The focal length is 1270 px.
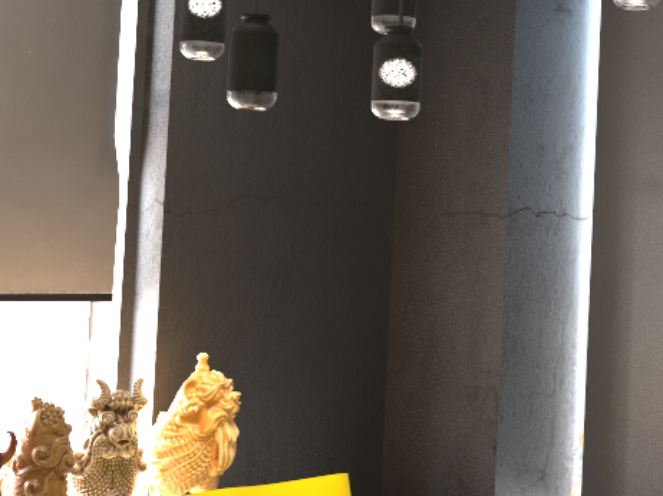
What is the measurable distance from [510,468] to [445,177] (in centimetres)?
116

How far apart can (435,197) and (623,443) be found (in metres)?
1.19

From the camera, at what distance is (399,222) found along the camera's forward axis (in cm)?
539

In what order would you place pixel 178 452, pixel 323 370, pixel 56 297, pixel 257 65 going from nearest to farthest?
pixel 257 65 < pixel 178 452 < pixel 56 297 < pixel 323 370

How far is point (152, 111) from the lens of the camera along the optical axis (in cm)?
486

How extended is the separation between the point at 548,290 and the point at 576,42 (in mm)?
986

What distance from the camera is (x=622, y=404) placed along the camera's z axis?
4.97m

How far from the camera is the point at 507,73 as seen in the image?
487 cm

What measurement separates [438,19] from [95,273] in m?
1.73

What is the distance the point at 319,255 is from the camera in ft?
17.1

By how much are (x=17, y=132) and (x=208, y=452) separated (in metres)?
1.36

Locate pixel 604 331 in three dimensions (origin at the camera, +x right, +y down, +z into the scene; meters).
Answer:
(1.06, 0.32, 5.04)

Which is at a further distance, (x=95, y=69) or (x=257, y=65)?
(x=95, y=69)

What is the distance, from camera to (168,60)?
15.6 ft

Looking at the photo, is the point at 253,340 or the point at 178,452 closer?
the point at 178,452

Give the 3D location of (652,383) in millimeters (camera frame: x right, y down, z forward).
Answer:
(1192, 499, 4851)

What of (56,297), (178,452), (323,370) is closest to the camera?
(178,452)

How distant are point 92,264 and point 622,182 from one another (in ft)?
6.78

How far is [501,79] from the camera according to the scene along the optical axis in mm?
4893

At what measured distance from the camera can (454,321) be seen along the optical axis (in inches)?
201

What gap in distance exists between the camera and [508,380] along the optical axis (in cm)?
492

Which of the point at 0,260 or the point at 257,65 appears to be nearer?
the point at 257,65

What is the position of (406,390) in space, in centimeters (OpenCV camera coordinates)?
(31, 59, 534)
